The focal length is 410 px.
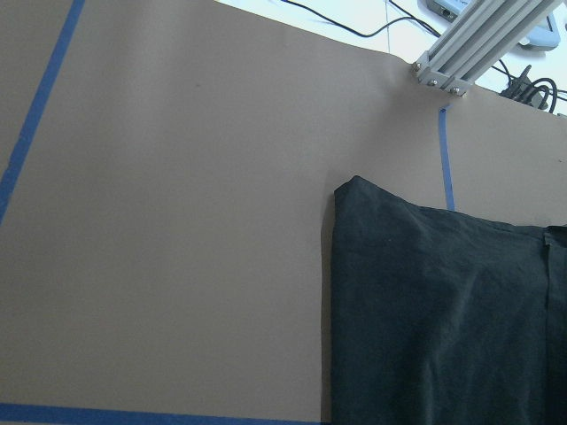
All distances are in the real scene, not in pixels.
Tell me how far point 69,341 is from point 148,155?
15.5 centimetres

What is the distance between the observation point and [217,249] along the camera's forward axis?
33.5 cm

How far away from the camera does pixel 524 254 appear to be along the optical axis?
0.441m

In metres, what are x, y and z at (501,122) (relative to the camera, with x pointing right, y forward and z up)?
(0.275, 0.520, 0.117)

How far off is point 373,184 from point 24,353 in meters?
0.312

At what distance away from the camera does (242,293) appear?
1.074ft

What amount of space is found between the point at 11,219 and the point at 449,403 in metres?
0.370

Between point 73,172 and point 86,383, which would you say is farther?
point 73,172

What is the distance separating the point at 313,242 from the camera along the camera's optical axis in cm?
36.7

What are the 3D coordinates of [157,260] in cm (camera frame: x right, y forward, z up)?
(-9.7, 31.5, -3.5)

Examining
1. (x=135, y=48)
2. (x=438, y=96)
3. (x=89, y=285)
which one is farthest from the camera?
(x=438, y=96)

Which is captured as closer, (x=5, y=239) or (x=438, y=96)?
(x=5, y=239)

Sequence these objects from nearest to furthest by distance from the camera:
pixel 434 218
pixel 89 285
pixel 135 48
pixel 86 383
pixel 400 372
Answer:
1. pixel 86 383
2. pixel 89 285
3. pixel 400 372
4. pixel 135 48
5. pixel 434 218

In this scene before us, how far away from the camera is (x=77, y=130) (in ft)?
1.095

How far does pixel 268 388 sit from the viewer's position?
0.306 m

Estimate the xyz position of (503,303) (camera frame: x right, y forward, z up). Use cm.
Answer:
(21.7, 40.6, -8.7)

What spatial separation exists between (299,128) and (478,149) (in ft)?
0.750

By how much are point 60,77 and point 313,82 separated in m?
0.240

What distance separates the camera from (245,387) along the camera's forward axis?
301mm

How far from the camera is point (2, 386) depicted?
25.4 cm

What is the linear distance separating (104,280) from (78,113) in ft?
0.469

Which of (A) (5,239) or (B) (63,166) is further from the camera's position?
(B) (63,166)

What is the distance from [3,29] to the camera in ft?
1.134
